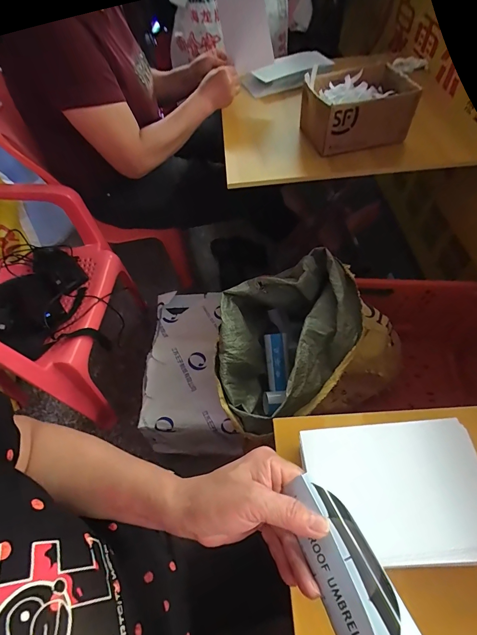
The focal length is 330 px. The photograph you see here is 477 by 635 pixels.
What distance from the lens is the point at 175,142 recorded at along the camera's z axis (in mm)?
819

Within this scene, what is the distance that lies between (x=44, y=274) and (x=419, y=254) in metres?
1.27

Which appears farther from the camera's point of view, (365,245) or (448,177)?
(365,245)

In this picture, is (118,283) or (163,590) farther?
(118,283)

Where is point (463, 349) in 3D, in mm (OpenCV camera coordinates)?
(652, 93, 948)

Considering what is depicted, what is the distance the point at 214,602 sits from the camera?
17.05 inches

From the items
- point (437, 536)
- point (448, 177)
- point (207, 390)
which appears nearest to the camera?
point (437, 536)

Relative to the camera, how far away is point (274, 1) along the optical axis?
3.588ft

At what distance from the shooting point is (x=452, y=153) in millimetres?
754

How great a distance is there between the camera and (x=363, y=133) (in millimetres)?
719

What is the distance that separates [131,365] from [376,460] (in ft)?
2.92

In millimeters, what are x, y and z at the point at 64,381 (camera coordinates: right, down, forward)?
(-411, 151, 772)

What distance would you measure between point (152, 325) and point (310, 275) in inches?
25.29

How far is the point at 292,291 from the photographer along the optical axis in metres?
0.71

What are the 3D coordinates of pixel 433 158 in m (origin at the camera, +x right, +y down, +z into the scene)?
(0.446, -0.365, 0.748)

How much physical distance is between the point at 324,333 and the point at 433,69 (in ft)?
2.97

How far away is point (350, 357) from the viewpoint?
0.63m

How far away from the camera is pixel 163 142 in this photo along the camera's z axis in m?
0.81

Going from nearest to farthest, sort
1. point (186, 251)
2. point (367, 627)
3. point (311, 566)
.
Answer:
point (367, 627)
point (311, 566)
point (186, 251)

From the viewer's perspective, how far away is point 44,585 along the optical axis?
20.2 centimetres

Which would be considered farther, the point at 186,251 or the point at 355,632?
the point at 186,251

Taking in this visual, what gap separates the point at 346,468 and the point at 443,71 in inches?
43.89

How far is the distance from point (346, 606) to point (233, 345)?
0.49 m
